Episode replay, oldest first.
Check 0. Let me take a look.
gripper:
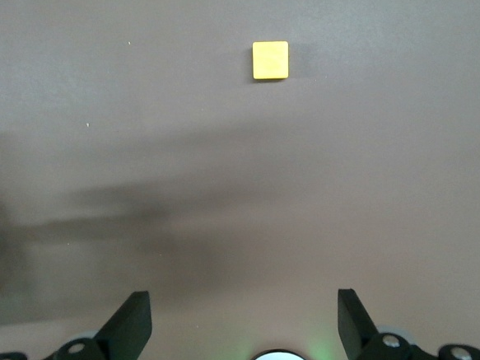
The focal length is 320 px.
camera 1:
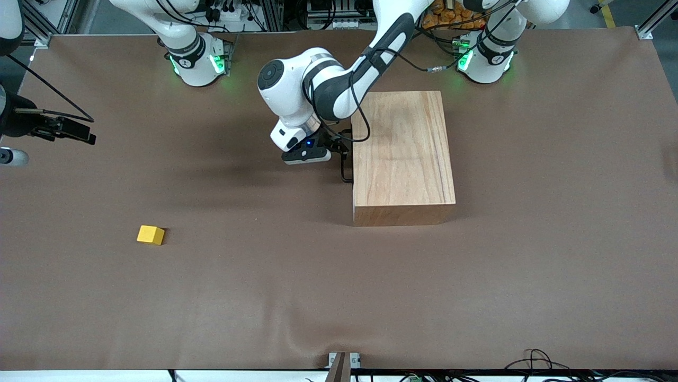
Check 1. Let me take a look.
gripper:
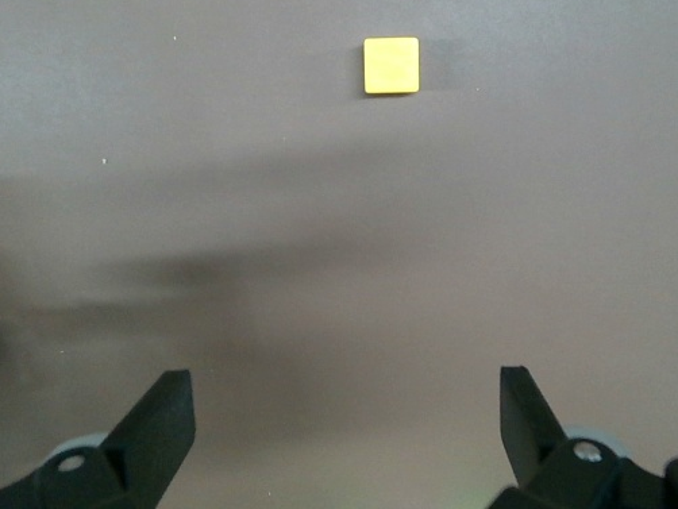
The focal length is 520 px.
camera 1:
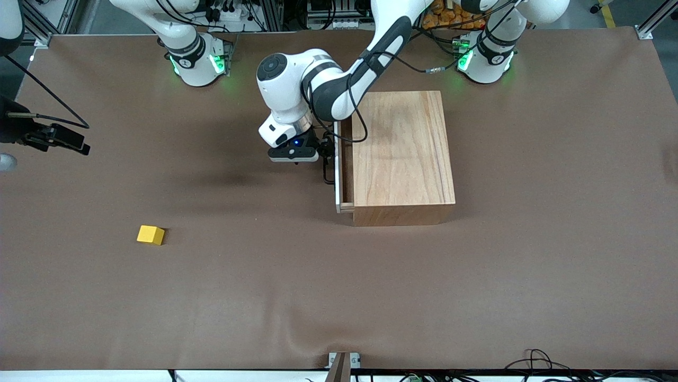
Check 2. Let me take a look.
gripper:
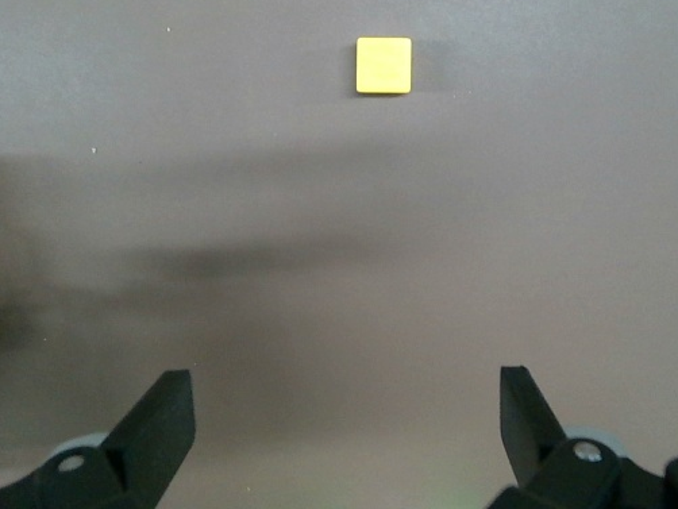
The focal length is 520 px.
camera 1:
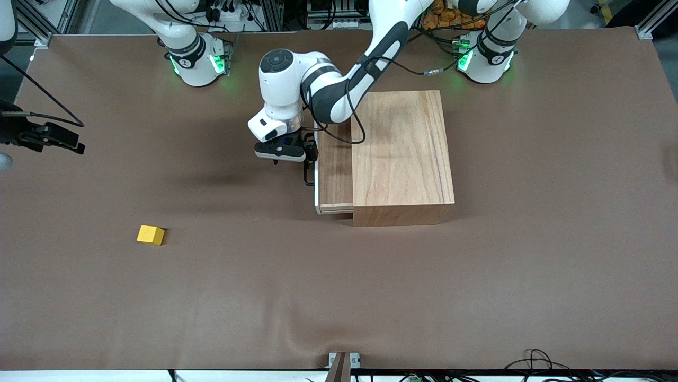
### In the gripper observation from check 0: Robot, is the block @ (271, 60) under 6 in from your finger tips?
nope

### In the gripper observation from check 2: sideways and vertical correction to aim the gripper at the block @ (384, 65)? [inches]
right: 1 in, up: 5 in

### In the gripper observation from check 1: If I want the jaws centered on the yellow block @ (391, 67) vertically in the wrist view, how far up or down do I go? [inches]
up: 5 in

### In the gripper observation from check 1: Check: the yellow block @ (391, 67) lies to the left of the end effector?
nope

